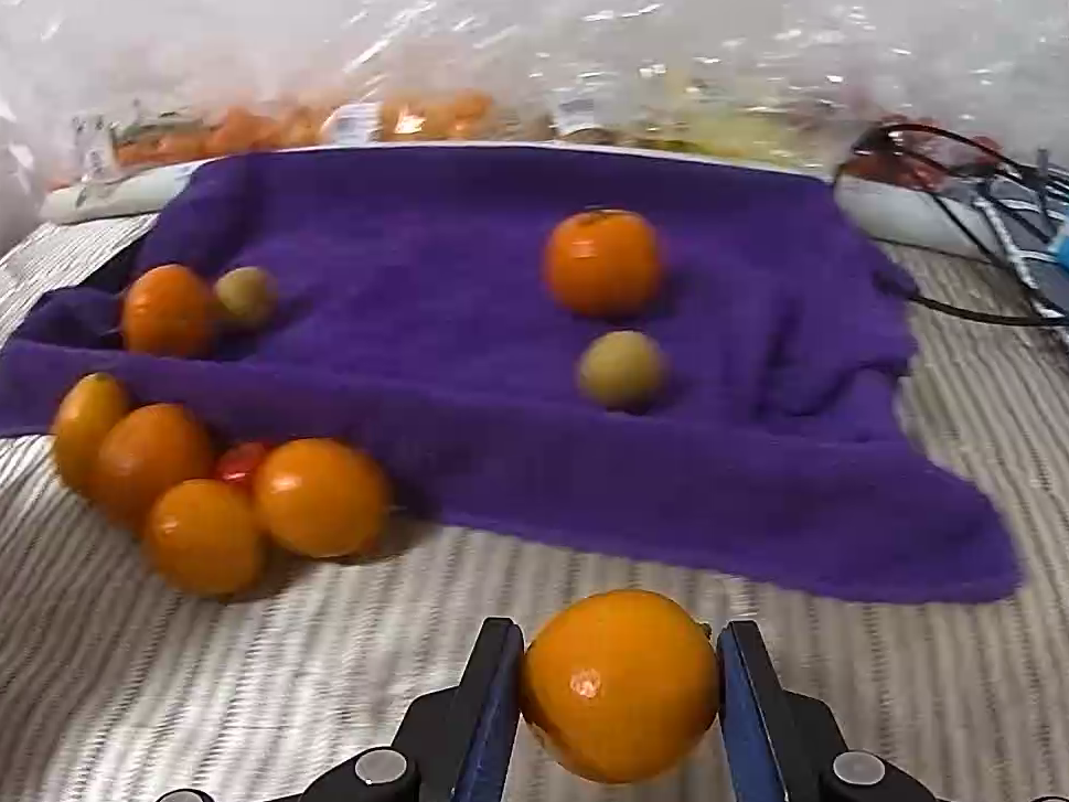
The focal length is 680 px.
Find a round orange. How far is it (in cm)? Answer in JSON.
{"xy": [621, 673], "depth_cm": 10.1}
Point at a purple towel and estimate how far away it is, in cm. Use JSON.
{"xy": [419, 340], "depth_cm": 24.6}
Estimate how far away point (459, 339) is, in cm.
24.6
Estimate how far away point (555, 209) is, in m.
0.320
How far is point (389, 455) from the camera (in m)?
0.178
